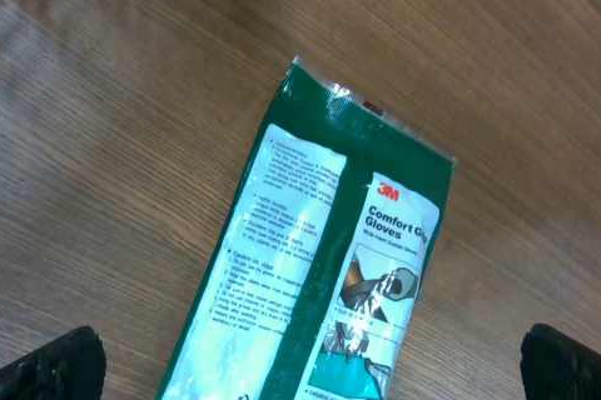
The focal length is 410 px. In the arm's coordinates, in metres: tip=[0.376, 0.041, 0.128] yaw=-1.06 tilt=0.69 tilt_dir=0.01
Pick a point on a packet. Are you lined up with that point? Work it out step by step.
Packet: pixel (282, 363)
Going straight down, the gripper lands at: (222, 300)
Error right in the image ≈ 0.034 m
Error up in the image ≈ -0.034 m
Image right, in the arm's axes = (cos(yaw), sin(yaw)) = (cos(-1.06), sin(-1.06)) = (0.489, -0.872)
Image up, in the arm's axes = (-sin(yaw), cos(yaw)) = (0.872, 0.489)
Move = error right × image right + error up × image up = 0.034 × (0.489, -0.872) + (-0.034) × (0.872, 0.489) = (-0.013, -0.046) m
Target = tip + move = (0.376, 0.041) + (-0.013, -0.046) = (0.363, -0.005) m
Length of the move = √((-0.013)² + (-0.046)²) = 0.048 m
Lined up (within 0.02 m)? 0.048 ≥ 0.02, so no
